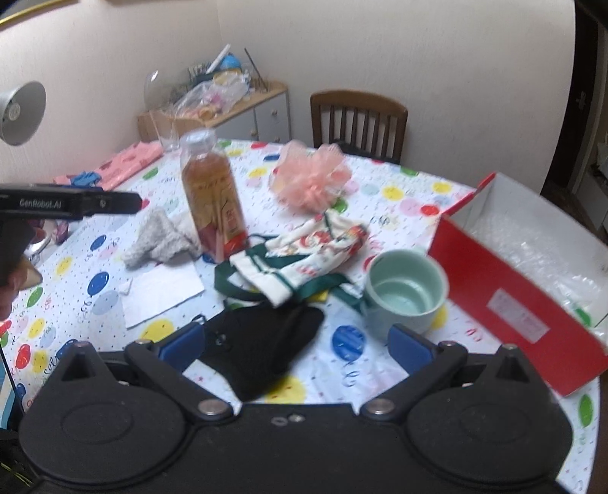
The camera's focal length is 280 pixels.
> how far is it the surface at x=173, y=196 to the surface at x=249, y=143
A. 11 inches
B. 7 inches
A.
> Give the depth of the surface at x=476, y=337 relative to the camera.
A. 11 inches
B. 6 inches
A.
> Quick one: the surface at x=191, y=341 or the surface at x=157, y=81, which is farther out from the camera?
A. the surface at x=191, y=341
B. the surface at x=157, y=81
B.
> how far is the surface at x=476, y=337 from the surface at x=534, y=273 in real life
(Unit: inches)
4 inches
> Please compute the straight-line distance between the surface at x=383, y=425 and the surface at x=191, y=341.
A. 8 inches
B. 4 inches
B.
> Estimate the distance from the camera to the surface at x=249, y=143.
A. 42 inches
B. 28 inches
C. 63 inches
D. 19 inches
B.
